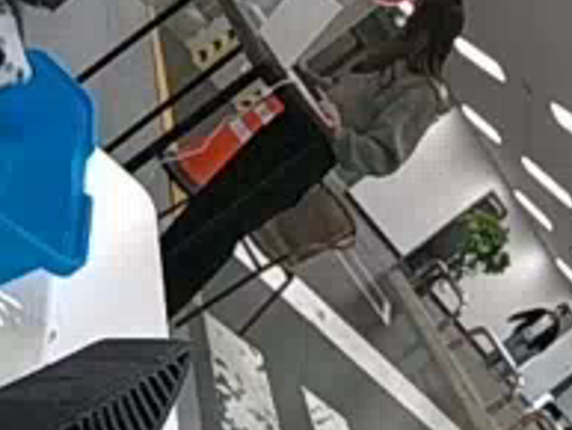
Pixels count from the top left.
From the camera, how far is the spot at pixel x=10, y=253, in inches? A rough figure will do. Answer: I'd say 18 inches.
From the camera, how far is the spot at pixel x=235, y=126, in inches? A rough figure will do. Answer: I'd say 144 inches.
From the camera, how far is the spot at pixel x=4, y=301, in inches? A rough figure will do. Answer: I'd say 21 inches.
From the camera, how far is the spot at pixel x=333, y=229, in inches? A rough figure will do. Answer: I'd say 112 inches.
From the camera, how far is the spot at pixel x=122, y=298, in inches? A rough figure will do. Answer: I'd say 27 inches.
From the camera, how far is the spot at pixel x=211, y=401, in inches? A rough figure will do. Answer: I'd say 100 inches.
